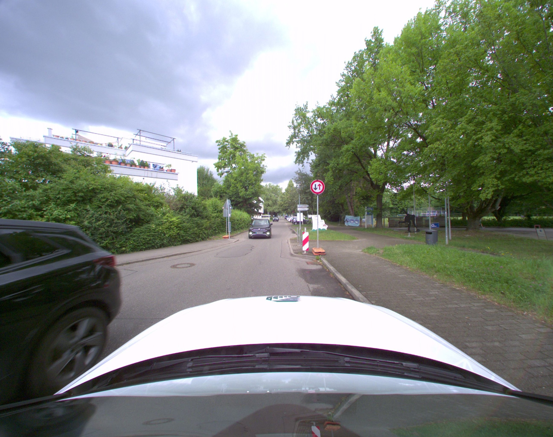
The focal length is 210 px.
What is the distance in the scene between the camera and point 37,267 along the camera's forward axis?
1.71 metres

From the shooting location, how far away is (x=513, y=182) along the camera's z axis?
1016 cm

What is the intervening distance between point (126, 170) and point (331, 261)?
17.0 metres

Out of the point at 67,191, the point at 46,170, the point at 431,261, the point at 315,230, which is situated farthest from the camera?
the point at 315,230

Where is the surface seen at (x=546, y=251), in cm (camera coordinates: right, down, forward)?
(1256, 158, 976)

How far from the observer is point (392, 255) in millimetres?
6884

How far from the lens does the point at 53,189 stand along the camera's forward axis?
7.37 metres

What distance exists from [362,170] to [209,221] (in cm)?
1867

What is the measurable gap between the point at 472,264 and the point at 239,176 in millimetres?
32629

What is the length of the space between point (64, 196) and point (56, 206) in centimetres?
41

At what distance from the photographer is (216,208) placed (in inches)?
678

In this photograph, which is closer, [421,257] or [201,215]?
[421,257]

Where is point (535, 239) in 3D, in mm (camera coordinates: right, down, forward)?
(15799, 1389, 12816)

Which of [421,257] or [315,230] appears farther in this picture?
[315,230]

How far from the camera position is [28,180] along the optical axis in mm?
7268

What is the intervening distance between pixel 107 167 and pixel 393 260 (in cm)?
1290

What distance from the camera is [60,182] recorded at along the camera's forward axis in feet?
26.8

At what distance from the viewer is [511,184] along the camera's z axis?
11.0 m

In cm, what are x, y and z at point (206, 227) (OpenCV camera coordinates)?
(-525, 73, 1478)

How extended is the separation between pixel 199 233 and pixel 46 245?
12.1m

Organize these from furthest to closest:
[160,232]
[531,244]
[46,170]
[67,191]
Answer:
[531,244]
[160,232]
[46,170]
[67,191]

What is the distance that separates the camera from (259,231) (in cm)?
1617

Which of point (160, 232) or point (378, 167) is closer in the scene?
point (160, 232)
